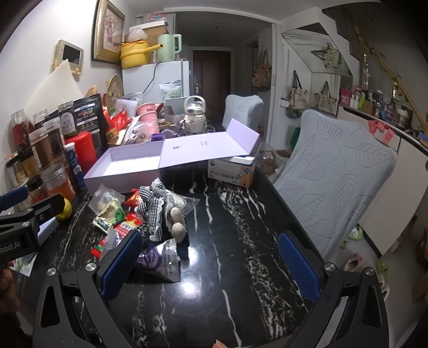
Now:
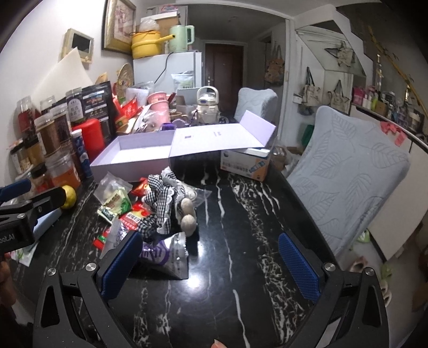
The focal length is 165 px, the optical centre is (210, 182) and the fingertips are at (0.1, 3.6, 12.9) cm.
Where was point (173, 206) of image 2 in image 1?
[163, 215]
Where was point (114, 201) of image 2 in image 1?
[108, 212]
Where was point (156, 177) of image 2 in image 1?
[147, 188]
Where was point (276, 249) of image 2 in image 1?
[262, 251]
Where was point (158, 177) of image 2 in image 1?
[149, 188]
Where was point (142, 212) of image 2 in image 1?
[135, 221]
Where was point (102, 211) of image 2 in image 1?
[97, 221]
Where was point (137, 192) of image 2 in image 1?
[129, 202]
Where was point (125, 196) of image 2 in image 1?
[119, 206]
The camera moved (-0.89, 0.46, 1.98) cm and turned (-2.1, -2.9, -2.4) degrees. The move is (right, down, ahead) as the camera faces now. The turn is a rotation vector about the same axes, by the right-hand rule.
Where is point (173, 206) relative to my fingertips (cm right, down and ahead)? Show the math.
In image 1: (163, 215)
Lens distortion: small
Without the rotation = (163, 215) rotated by (2.1, 2.9, 2.4) degrees = (171, 207)
Disparity in x = 171 - 173 = -2 px, too small to triangulate
Depth ~ 23.6 cm
Right of the camera ~ -5.5 cm
Down from the camera ~ 3.5 cm
Offset = (right, down, depth) - fingertips = (-5.5, 3.5, 23.6) - (0.1, 3.6, 12.9) = (-5.6, -0.1, 10.7) cm
Between the fingers? no
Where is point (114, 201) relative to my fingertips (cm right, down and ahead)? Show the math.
In image 1: (108, 212)
Lens distortion: too large to triangulate
Depth ~ 28.5 cm
Right of the camera ~ -19.0 cm
Down from the camera ~ 3.8 cm
Offset = (right, down, depth) - fingertips = (-19.0, 3.8, 28.5) - (0.1, 3.6, 12.9) = (-19.1, 0.2, 15.6) cm
Between the fingers? no
